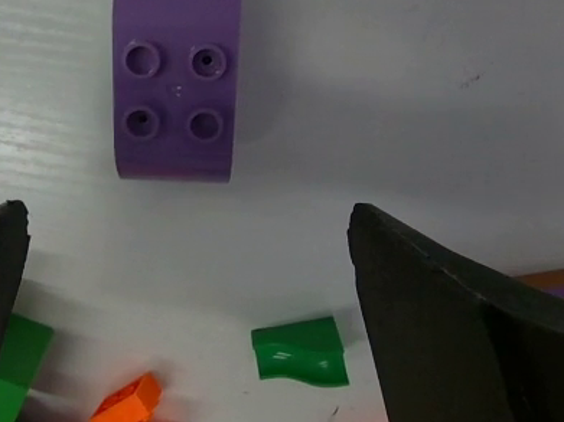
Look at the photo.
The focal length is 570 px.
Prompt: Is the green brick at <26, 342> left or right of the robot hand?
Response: Left, no doubt.

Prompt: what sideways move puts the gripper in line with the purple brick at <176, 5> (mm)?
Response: Roughly 2 mm to the left.

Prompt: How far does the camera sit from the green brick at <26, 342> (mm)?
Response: Close to 203 mm.

